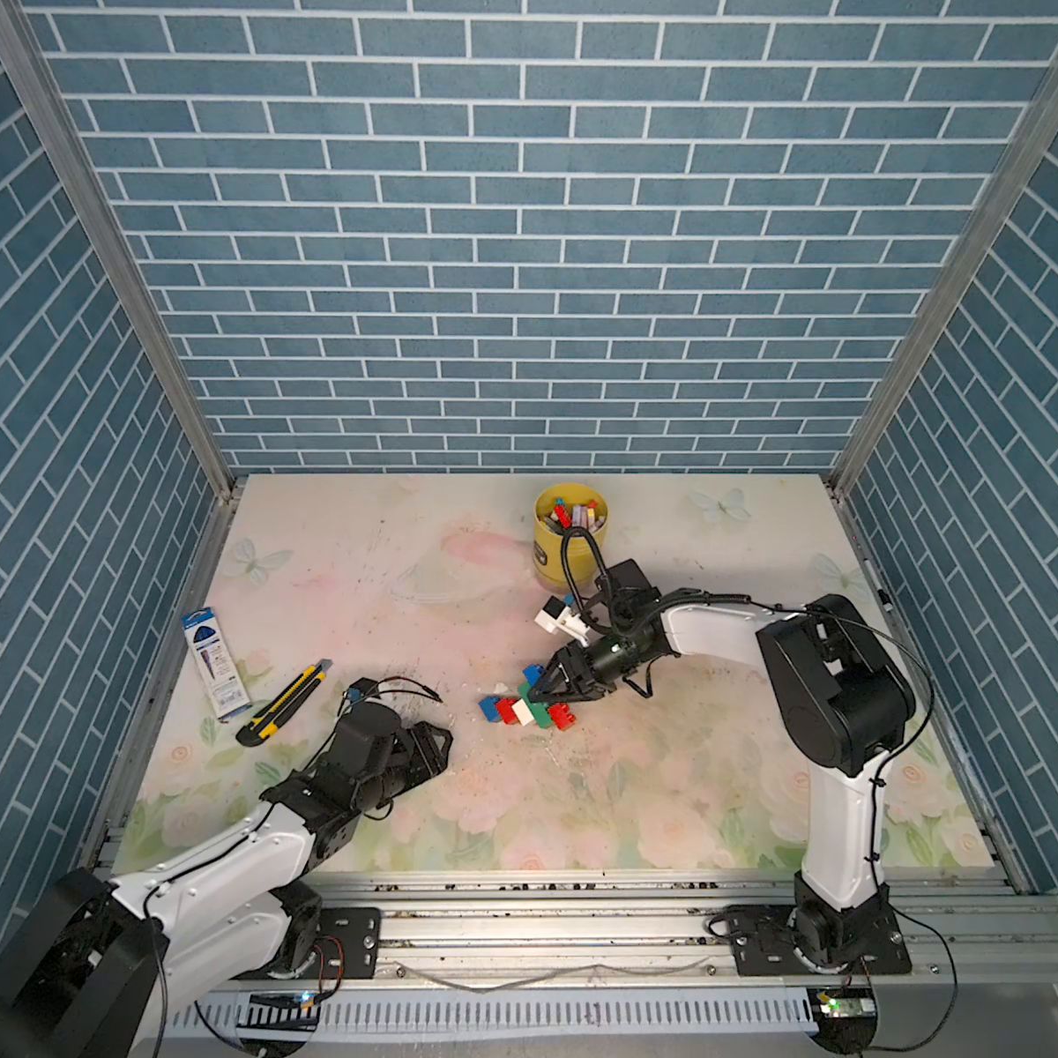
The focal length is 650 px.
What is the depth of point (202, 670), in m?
0.963
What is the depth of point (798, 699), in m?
0.549
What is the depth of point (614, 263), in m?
0.943
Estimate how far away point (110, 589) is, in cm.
92.2
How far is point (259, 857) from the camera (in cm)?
55.0
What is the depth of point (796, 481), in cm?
124.9
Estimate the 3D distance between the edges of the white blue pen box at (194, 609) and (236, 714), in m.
0.198
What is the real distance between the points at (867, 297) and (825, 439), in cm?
28.5
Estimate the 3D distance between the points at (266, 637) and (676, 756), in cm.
63.7
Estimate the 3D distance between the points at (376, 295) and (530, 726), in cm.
66.9
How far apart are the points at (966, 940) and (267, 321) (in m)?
1.257
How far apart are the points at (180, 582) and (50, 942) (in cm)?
77.7
